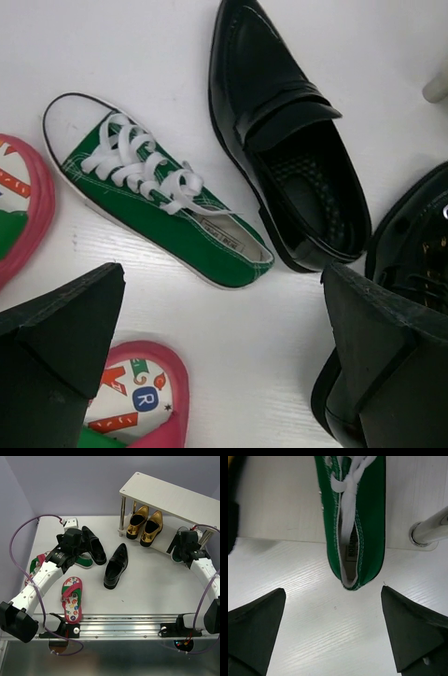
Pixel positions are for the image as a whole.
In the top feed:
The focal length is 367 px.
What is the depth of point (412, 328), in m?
0.08
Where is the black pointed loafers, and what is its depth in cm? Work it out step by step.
Location: (290, 158)
Opposite edges: (232, 160), (333, 107)
Apparent span = √((333 - 232)² + (160 - 107)²) = 114 px
Actual span ≈ 10.8 cm
Depth = focal length · actual span / apparent span = 367 · 10.8 / 114 = 34.8 cm
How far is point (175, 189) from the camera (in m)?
0.29
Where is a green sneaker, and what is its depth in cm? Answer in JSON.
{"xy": [161, 200], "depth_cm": 31.1}
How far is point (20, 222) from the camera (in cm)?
32.6
